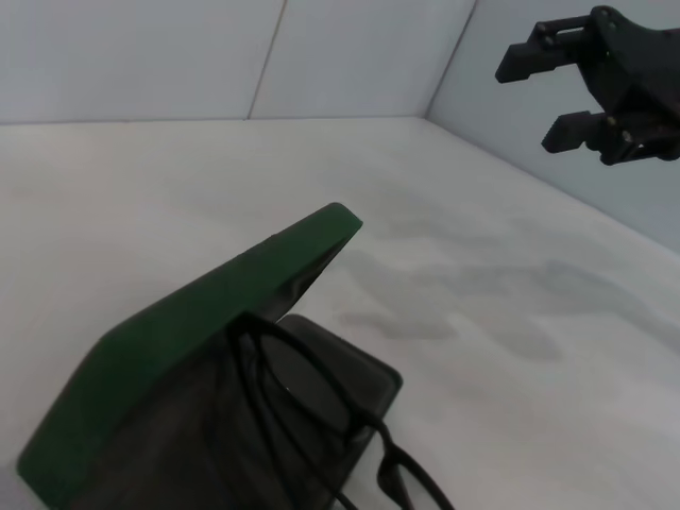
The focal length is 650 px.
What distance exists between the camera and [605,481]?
0.323 meters

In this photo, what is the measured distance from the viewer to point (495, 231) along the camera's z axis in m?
0.597

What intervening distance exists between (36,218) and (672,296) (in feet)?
1.826

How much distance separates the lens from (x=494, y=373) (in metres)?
0.374

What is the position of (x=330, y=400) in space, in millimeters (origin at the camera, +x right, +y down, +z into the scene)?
(-1, 65, 294)

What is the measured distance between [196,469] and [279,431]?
0.137ft

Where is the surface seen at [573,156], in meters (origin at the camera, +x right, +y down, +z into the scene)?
(0.302, -0.127, 0.819)

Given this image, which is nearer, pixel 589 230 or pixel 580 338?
pixel 580 338

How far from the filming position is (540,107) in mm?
826

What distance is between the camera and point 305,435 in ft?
0.883

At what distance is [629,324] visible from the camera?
0.519 metres

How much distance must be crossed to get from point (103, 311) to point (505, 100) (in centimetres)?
68.3

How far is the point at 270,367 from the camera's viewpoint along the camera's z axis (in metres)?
0.287

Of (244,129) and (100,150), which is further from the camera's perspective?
(244,129)

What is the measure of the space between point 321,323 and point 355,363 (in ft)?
0.126

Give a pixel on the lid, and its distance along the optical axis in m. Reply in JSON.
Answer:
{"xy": [201, 320], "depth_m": 0.186}

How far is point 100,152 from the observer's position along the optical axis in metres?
0.433
